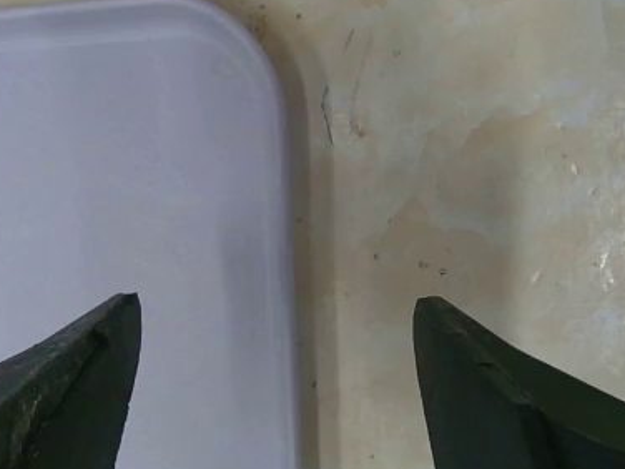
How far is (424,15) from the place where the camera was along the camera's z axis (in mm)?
166

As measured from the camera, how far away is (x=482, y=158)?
16.9cm

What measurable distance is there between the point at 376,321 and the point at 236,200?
0.170 ft

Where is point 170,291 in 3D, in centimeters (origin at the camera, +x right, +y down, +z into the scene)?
(-4.3, 1.7, 19.4)

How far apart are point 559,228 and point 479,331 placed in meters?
0.062

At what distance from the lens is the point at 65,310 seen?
205mm

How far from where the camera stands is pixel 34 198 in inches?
7.88

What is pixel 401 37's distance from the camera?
168 millimetres

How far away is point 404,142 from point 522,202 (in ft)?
0.111

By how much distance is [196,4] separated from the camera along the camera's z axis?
0.173m

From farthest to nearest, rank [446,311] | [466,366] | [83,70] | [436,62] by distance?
[83,70]
[436,62]
[446,311]
[466,366]

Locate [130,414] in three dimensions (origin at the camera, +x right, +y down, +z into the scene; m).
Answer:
(-0.058, 0.057, 0.205)

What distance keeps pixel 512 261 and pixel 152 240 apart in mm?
102

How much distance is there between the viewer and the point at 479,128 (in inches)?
6.60

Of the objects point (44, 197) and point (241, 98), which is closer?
point (241, 98)

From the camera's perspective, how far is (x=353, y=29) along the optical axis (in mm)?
171

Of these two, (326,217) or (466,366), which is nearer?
(466,366)

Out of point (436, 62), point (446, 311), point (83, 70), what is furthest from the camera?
point (83, 70)

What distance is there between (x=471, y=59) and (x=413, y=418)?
9.9 centimetres

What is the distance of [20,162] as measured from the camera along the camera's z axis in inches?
7.84

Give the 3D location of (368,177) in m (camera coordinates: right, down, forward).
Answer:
(0.015, -0.016, 0.177)
